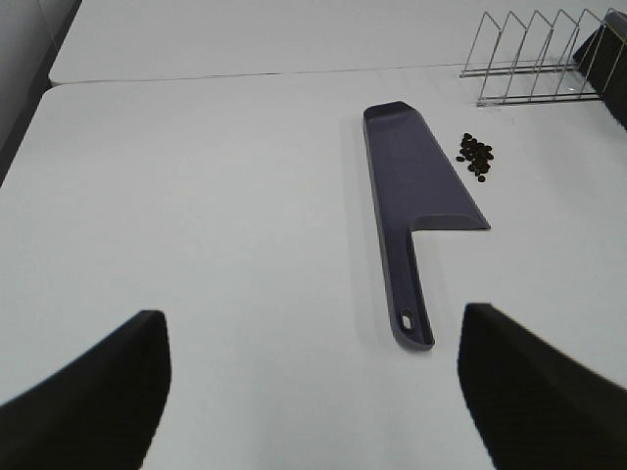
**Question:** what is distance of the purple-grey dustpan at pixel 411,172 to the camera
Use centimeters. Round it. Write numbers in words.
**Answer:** forty-five centimetres

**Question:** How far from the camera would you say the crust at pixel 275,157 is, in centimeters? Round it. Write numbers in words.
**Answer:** crust not visible

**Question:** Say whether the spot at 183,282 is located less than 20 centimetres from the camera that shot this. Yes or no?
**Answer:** no

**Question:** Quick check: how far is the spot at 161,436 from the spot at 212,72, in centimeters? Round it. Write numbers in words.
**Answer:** forty centimetres

